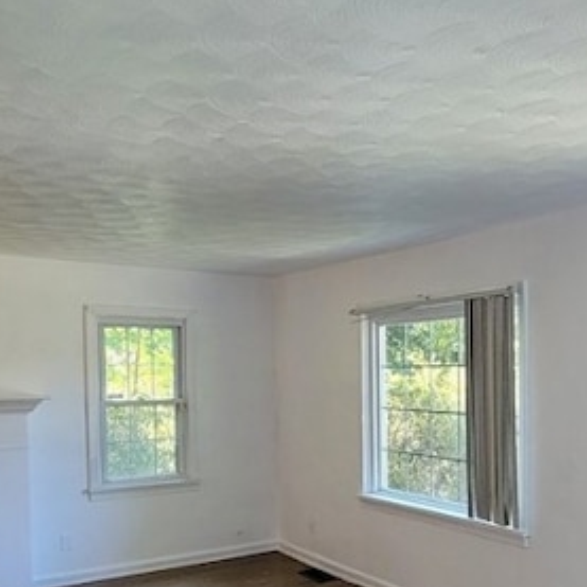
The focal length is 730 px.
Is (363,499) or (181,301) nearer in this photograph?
(363,499)

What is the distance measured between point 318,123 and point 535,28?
903 millimetres

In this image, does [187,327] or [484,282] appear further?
[187,327]

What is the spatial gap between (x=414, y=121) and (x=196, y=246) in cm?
279

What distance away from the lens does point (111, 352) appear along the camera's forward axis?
19.5ft

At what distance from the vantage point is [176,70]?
7.11ft

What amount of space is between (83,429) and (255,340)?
5.10 ft

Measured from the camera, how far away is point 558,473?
3556mm

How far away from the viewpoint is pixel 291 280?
249 inches

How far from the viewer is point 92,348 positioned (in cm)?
582

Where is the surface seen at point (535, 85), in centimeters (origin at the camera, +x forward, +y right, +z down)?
(213, 70, -59)

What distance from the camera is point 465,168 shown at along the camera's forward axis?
299 centimetres

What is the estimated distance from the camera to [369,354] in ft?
17.4

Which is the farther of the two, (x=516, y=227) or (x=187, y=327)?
(x=187, y=327)

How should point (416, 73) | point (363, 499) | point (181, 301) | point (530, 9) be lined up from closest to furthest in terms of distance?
point (530, 9), point (416, 73), point (363, 499), point (181, 301)

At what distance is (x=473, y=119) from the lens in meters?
2.43

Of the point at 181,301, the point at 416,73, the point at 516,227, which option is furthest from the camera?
the point at 181,301

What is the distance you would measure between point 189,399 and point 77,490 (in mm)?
1084

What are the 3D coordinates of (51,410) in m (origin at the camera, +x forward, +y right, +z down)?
(5.67, -1.72, 0.89)

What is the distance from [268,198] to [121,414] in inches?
118

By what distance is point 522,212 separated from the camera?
3.78m

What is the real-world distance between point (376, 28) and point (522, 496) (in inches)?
109

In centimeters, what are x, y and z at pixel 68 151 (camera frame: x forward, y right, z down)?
(298, -79, -49)
